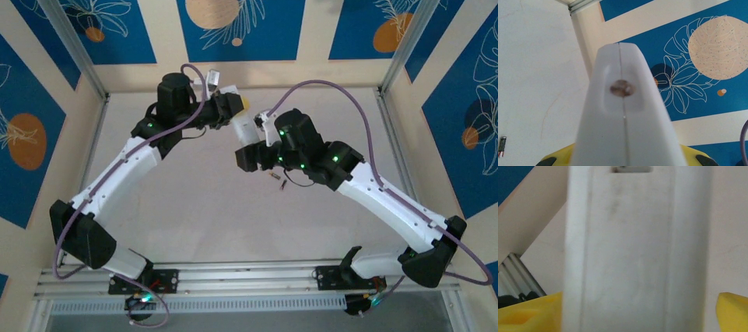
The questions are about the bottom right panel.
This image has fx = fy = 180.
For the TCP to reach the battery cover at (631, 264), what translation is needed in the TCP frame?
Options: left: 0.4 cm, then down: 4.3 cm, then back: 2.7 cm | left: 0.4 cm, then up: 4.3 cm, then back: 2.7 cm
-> left: 0.4 cm, then up: 4.3 cm, then back: 2.7 cm
